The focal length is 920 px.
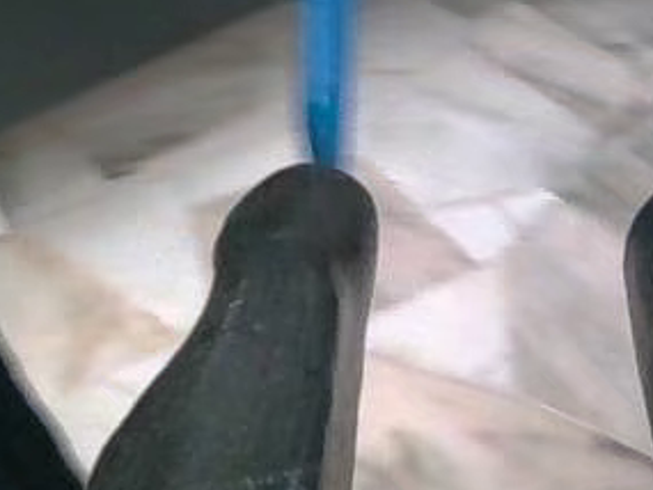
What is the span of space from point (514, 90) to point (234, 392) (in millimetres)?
1125

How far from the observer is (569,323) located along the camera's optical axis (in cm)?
92.1

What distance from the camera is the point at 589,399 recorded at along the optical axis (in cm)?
87.3

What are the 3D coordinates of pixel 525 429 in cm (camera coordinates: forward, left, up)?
(86.2, -19.1, -17.6)

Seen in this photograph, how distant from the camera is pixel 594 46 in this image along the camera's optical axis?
1.177 meters

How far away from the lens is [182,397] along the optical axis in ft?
0.212

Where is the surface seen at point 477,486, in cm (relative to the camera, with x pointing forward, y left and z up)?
(83.4, -14.0, -22.1)

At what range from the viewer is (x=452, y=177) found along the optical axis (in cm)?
106.0

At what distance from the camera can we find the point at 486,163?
3.499 feet

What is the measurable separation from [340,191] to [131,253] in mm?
946

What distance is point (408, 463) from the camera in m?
0.855

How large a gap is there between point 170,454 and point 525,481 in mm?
821

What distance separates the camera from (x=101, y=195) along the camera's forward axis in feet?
3.527

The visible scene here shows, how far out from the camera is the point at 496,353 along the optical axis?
91.2 centimetres

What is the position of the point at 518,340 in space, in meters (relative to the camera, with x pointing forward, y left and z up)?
(0.918, -0.197, -0.098)

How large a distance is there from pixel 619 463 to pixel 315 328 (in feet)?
2.734

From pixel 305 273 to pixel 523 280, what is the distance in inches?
35.86

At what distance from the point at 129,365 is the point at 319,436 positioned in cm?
89.3
